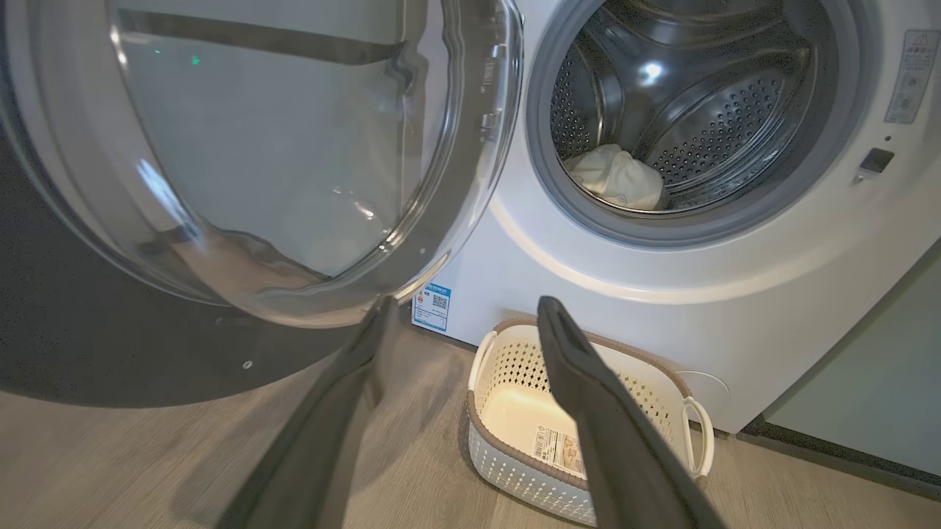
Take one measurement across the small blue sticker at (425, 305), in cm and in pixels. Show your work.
Physical size ≈ 7.1 cm
Endpoints: (412, 304), (448, 309)
Apparent size = sqrt((448 - 412)^2 + (309 - 304)^2) = 36 px
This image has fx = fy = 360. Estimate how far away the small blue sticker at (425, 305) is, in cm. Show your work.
Distance = focal length * physical size / apparent size = 360 * 7.1 / 36 = 71.0 cm
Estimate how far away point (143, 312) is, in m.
0.20
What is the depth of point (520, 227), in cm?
52.2
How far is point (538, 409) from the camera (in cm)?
61.4
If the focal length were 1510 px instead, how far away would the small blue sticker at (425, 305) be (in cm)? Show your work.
Distance = focal length * physical size / apparent size = 1510 * 7.1 / 36 = 297.8 cm
